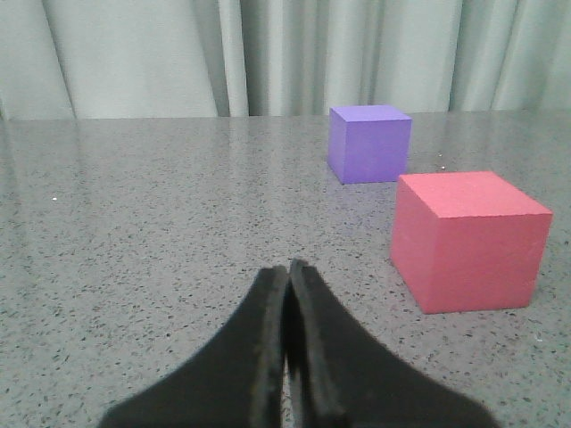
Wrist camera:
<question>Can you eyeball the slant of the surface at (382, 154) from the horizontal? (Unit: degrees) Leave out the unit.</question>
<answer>89</answer>
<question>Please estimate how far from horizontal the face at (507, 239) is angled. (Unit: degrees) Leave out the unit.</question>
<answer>90</answer>
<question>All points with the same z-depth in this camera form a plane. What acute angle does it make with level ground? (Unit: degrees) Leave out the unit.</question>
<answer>63</answer>
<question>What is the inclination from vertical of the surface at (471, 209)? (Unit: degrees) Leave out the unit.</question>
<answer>89</answer>
